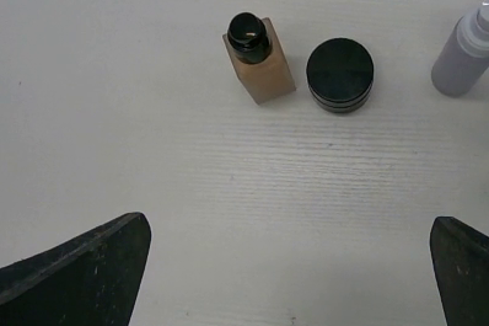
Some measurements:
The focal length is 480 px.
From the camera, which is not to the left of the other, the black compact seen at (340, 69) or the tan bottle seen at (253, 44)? the black compact
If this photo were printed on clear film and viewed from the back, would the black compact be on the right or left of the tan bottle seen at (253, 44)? left
